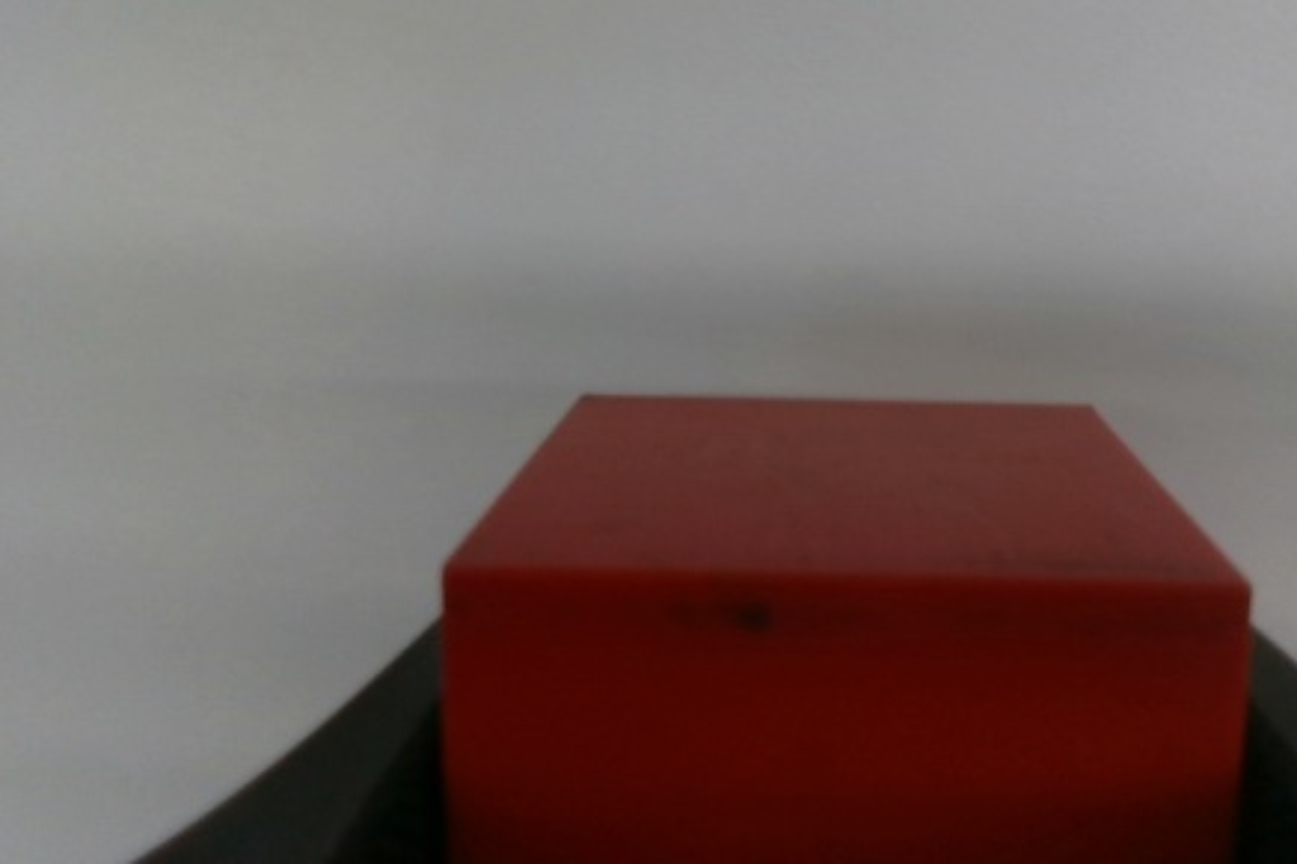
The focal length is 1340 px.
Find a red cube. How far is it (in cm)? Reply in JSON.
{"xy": [844, 657], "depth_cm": 8.8}
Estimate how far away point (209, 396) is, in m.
0.178
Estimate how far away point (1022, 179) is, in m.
0.164
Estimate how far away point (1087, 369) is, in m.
0.167
